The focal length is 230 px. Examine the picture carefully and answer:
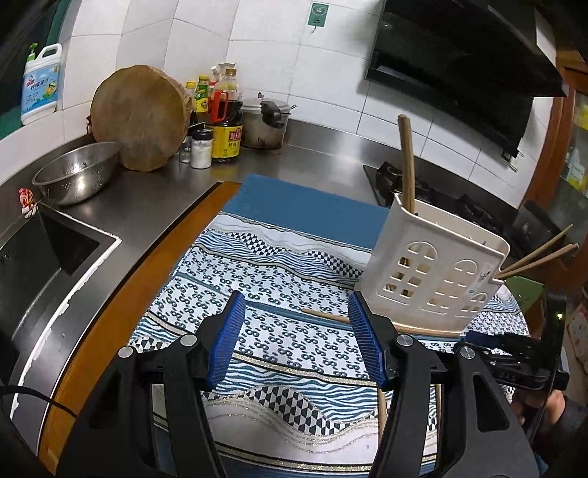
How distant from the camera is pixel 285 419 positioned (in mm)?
156

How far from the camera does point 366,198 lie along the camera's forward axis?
638mm

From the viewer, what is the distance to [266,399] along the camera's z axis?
0.170 meters

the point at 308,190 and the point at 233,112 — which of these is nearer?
the point at 308,190

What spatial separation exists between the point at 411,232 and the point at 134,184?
58.9 cm

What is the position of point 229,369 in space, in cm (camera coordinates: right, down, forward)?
(-6.5, 12.7, 18.6)

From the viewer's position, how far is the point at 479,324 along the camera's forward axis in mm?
273

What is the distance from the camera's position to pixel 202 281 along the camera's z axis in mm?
258

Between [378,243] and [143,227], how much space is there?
384 millimetres

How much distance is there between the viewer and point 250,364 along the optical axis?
0.195 metres

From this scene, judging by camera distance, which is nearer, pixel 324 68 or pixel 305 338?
pixel 305 338

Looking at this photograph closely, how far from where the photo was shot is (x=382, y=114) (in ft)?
2.753

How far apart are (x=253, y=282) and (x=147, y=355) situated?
0.695 feet

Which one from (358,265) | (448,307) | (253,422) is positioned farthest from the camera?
(358,265)

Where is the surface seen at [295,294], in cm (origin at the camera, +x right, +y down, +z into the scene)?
(-0.1, 7.0, 27.7)

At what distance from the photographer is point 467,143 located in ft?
2.676

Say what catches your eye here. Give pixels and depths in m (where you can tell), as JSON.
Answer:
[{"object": "sink", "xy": [33, 265]}, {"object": "gas hob", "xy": [441, 195], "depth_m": 0.904}, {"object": "round wooden board", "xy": [140, 118], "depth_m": 0.418}, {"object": "steel colander", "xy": [74, 173]}, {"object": "blue patterned cloth", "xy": [279, 294], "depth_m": 0.271}, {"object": "pot", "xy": [268, 125], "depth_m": 0.684}]

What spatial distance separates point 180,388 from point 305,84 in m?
1.041
